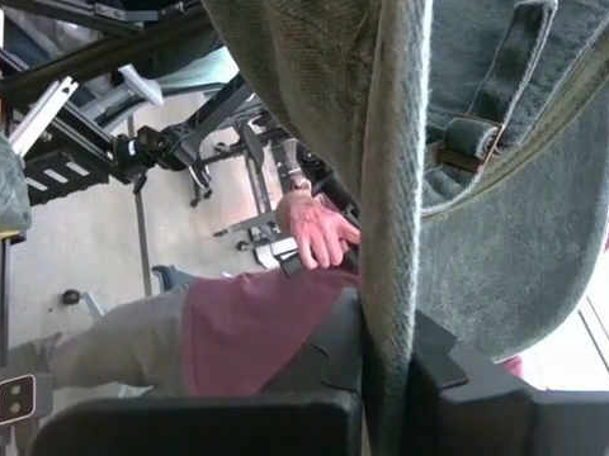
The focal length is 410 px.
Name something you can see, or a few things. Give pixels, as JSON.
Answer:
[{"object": "maroon shirt", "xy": [246, 331]}]

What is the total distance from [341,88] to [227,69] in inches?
62.64

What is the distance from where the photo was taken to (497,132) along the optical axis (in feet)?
0.47

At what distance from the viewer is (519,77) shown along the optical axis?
0.474ft

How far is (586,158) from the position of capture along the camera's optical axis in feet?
0.51

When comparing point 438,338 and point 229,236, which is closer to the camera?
point 438,338

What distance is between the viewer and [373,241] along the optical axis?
77 mm

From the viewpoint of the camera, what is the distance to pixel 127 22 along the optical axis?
56.5 centimetres

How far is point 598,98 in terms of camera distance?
0.494 feet

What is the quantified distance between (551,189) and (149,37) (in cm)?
58.5

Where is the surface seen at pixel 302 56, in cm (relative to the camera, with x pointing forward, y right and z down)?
(10.3, 0.0, -4.3)

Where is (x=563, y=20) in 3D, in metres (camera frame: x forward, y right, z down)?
(0.141, 0.092, -0.074)

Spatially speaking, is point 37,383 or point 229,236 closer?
point 37,383

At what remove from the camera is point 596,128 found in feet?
0.50

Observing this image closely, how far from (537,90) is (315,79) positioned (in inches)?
3.65

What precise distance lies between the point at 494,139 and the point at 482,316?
0.221 feet

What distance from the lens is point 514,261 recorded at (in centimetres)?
15.9

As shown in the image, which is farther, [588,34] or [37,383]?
[37,383]
